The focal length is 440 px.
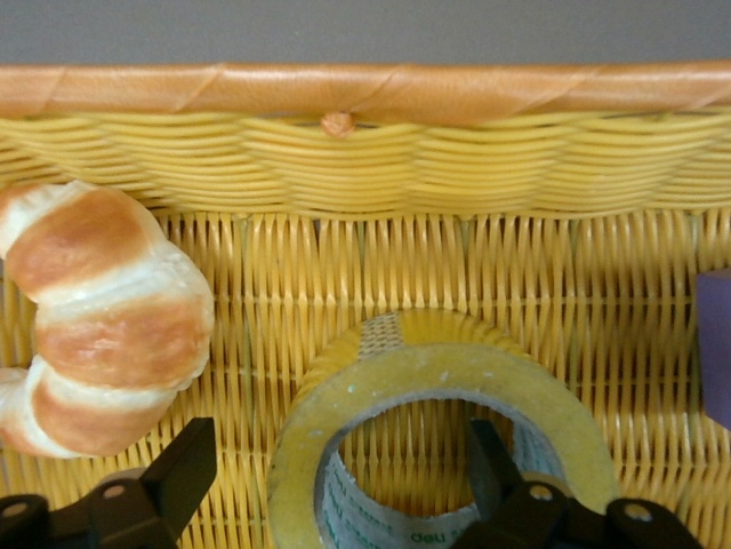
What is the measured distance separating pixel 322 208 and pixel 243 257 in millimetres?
39

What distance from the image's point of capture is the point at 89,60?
17.0 cm

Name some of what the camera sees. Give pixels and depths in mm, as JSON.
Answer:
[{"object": "croissant", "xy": [103, 308], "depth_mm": 133}]

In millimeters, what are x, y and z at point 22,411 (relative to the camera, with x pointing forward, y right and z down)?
(150, -119, 45)

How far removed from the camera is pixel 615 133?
0.402 feet

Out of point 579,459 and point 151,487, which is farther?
point 579,459

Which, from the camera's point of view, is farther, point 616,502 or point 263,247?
point 263,247

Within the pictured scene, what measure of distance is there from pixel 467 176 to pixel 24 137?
5.28 inches

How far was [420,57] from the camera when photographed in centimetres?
16.9

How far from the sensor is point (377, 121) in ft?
0.394

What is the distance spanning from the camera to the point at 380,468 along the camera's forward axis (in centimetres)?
19.1

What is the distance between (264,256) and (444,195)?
0.075 metres

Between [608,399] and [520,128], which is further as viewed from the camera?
[608,399]

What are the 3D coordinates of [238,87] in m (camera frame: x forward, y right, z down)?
(0.112, -0.033, -0.049)

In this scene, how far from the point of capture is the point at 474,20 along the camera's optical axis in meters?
0.167

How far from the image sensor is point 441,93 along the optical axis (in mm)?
111

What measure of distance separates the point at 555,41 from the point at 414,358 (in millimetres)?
132

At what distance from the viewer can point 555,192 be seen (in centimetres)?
15.5
